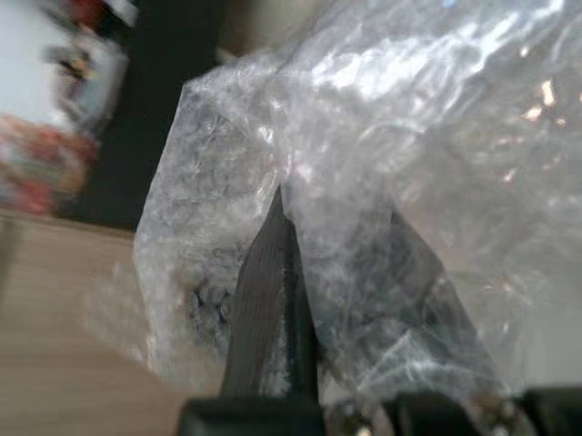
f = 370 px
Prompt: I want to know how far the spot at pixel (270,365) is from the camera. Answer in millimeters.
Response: 109 millimetres

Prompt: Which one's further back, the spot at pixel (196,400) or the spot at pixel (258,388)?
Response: The spot at pixel (258,388)

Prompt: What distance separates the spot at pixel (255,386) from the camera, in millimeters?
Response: 110 millimetres

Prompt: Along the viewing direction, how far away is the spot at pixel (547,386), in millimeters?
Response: 78 millimetres

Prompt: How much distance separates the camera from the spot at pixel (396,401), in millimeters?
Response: 74 millimetres

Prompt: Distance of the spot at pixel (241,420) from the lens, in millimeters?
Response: 71 millimetres

